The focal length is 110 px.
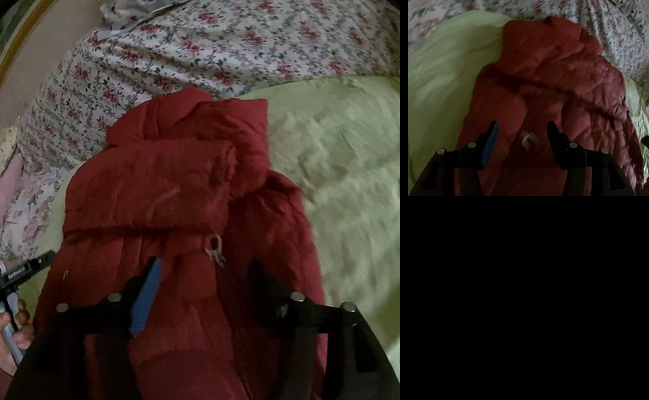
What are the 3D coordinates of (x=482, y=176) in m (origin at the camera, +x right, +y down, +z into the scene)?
(-0.053, 0.094, 0.100)

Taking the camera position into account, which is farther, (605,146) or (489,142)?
(605,146)

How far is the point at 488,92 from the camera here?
0.164 meters

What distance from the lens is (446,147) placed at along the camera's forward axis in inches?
4.88

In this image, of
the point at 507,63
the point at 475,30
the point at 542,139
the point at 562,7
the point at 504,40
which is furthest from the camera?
the point at 562,7

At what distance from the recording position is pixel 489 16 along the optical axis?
0.959ft

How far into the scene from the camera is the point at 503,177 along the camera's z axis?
114mm

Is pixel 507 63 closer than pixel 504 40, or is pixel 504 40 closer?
pixel 507 63

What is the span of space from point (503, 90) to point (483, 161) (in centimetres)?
12.5

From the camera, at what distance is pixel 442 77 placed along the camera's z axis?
0.173 metres

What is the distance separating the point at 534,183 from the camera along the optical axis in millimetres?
118

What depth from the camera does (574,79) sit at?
190 mm

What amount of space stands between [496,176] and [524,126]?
8.3 centimetres

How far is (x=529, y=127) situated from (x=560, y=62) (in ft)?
0.420

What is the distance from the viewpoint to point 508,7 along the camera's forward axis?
0.298 metres

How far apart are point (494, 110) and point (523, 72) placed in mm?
74

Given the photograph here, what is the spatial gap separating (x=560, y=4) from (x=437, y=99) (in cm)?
45.8

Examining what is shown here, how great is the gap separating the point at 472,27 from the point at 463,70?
17.0 centimetres

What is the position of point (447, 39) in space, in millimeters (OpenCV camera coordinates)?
(-221, -160, 216)

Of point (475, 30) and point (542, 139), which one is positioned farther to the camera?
point (475, 30)

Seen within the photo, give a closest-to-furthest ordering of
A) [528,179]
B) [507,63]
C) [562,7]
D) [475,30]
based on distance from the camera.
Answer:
1. [528,179]
2. [507,63]
3. [475,30]
4. [562,7]

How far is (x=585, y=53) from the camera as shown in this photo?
0.718 ft

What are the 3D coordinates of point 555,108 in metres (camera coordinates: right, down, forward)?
(0.047, 0.019, 0.188)
